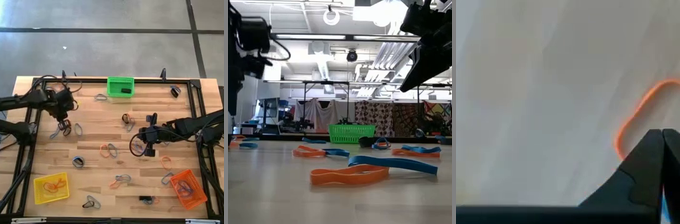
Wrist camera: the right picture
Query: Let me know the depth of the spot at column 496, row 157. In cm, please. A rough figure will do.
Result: 20 centimeters
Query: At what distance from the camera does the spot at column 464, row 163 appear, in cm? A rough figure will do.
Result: 21 centimeters
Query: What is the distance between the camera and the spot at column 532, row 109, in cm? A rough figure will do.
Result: 19 centimeters
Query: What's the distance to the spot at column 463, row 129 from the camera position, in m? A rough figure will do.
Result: 0.20 meters
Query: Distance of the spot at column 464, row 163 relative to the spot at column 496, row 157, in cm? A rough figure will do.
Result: 2 centimeters
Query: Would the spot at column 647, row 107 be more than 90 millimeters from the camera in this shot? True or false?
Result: true
